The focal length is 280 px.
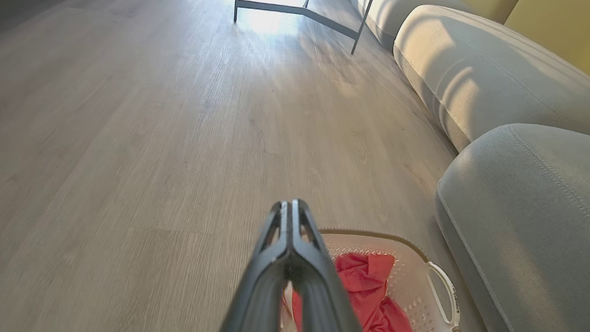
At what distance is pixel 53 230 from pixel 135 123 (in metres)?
0.39

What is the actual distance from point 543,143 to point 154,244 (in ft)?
2.62

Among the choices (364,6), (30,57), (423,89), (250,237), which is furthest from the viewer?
(364,6)

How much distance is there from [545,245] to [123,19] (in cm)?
177.2

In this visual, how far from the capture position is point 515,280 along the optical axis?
474mm

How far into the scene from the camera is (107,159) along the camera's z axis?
72.3cm

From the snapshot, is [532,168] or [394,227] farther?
[394,227]

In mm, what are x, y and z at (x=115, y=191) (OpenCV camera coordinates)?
(-427, 59, 661)

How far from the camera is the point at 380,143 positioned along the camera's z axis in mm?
1026

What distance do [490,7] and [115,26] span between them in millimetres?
2098

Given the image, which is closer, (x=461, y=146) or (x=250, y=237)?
(x=250, y=237)

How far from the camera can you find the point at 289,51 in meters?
1.48

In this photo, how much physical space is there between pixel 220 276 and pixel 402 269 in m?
0.36

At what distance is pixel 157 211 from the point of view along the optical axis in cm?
64.4

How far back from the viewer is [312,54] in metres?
1.51

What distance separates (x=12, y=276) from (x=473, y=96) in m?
1.31

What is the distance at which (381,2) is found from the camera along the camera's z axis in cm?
186.4

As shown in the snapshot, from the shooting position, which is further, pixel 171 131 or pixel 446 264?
pixel 171 131

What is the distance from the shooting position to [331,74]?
138.8 cm

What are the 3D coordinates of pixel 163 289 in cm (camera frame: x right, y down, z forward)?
(-24.9, 23.3, 52.0)

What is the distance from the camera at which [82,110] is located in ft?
2.77

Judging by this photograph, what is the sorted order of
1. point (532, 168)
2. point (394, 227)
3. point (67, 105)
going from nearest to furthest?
point (532, 168) < point (394, 227) < point (67, 105)

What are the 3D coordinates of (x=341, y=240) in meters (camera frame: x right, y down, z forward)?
(0.086, 0.138, 0.522)
